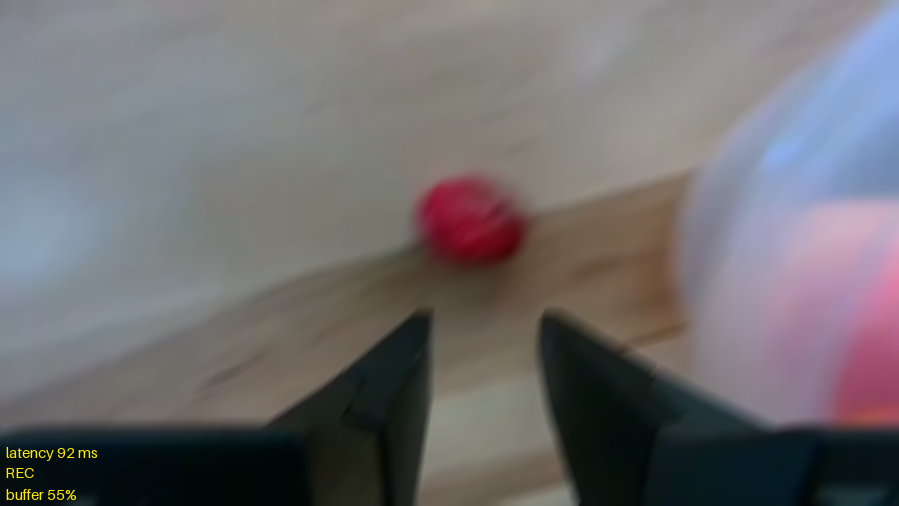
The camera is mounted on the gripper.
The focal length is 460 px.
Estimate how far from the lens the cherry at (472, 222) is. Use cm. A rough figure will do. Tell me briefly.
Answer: 10cm.
